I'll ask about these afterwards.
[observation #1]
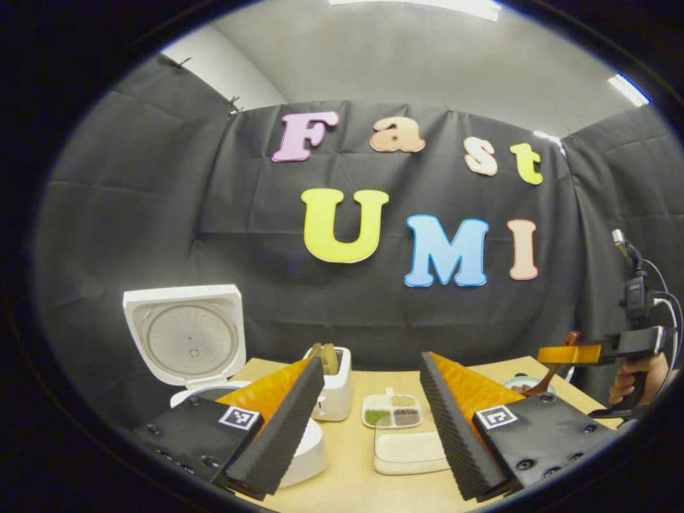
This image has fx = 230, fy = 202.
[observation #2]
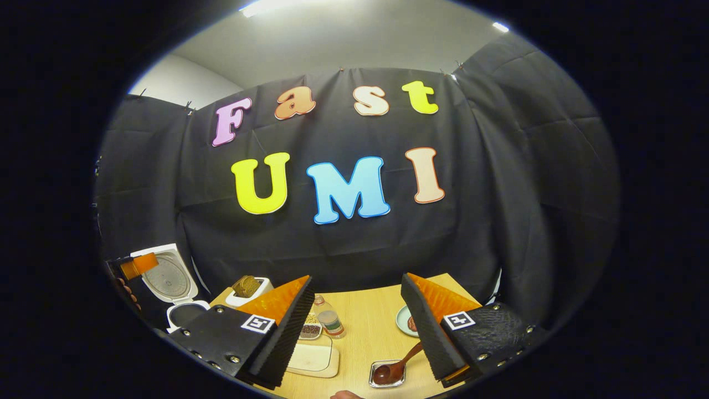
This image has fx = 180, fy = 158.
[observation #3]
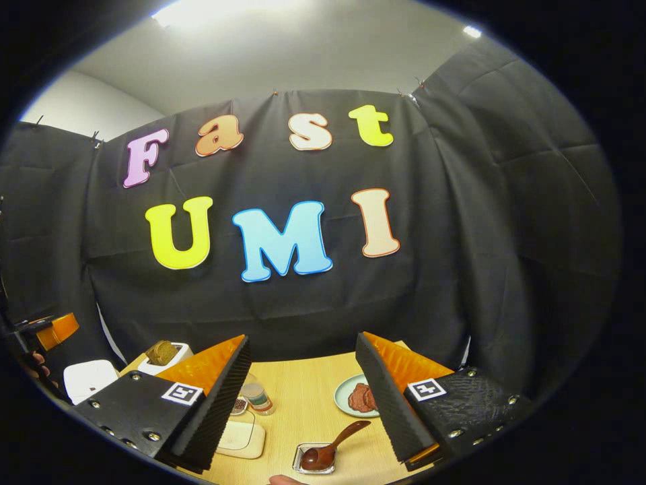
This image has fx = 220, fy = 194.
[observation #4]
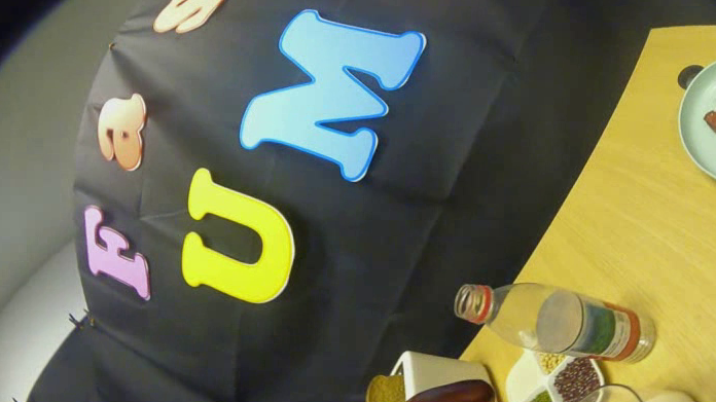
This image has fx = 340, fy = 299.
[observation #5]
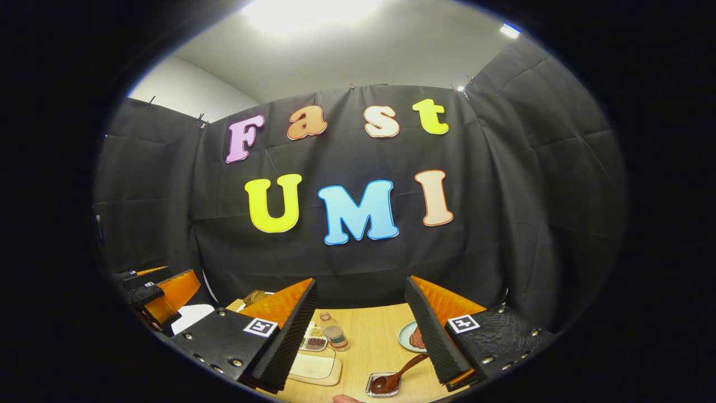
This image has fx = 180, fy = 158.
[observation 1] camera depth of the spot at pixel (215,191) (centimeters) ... 93.9
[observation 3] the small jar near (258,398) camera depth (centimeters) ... 36.5
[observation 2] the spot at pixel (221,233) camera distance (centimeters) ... 76.2
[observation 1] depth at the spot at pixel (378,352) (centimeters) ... 89.8
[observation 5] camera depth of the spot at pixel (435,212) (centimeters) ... 80.6
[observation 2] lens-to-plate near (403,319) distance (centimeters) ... 43.8
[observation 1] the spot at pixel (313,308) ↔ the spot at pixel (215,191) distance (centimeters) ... 78.0
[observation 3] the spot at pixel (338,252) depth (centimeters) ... 82.0
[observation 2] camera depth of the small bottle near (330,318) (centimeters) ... 38.1
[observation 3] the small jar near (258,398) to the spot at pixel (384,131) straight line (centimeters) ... 124.9
